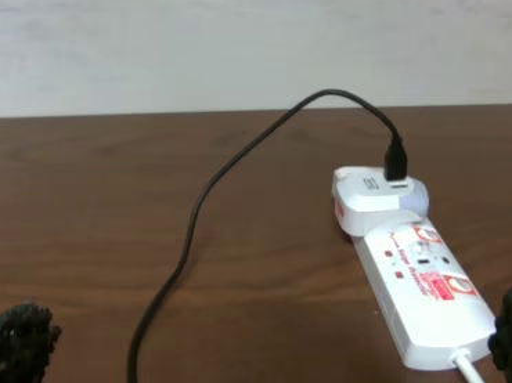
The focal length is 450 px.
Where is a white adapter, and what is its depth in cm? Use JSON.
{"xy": [435, 309], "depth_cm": 28.3}
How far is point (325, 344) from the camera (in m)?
0.289
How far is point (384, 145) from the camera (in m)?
0.528
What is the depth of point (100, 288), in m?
0.334
